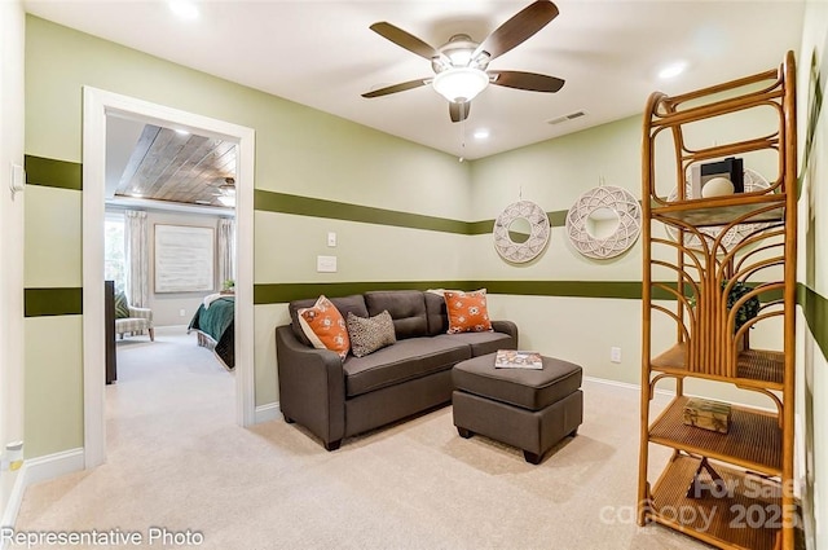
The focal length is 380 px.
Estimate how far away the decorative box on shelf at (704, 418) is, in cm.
167.6
